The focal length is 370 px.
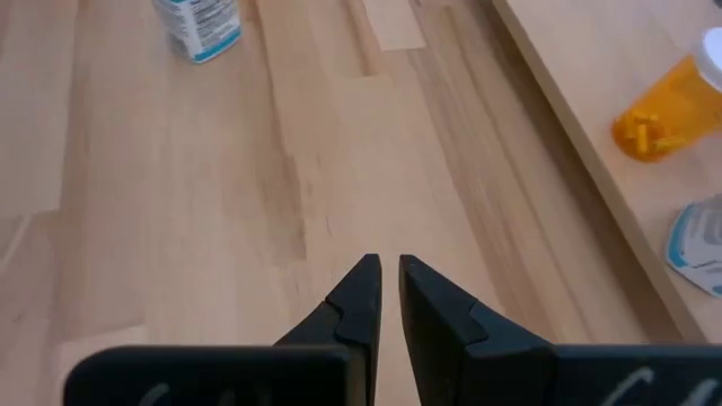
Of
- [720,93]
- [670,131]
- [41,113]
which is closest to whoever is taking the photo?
[720,93]

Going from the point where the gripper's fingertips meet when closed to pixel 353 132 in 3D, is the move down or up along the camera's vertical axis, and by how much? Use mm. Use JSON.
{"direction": "up", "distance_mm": 73}

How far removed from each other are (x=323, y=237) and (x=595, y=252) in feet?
0.617

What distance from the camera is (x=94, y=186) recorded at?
0.743 ft

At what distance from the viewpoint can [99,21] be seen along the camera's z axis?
283mm

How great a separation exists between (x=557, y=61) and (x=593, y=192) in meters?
0.101

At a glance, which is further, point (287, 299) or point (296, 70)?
point (296, 70)

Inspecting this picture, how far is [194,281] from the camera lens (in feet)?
0.690

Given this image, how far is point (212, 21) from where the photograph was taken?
25.8 centimetres

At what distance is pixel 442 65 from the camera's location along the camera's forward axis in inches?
12.16

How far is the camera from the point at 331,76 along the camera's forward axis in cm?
28.9

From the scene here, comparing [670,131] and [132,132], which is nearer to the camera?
[670,131]

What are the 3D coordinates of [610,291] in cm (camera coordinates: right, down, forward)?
(16.8, 5.6, 24.1)

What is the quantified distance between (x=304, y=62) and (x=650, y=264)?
27.2 centimetres

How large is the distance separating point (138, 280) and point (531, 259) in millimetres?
244

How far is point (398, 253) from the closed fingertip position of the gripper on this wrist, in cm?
12.6

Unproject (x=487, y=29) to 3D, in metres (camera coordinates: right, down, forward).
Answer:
(0.119, -0.164, 0.336)

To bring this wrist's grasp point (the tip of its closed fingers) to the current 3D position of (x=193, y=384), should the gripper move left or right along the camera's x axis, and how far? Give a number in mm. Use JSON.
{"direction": "left", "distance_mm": 27}

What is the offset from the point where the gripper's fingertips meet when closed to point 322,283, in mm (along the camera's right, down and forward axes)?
(-33, 28, 110)

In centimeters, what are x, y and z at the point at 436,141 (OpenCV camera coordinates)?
(5.8, -4.9, 27.5)

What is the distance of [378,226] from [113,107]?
0.660ft

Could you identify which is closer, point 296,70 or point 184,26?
point 184,26

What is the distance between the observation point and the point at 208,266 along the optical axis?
0.705 ft

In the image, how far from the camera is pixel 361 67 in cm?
29.7

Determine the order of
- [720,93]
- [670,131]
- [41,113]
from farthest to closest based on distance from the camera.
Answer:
[41,113], [670,131], [720,93]

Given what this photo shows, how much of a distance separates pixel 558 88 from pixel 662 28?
13.2cm

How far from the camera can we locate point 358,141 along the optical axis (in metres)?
0.266
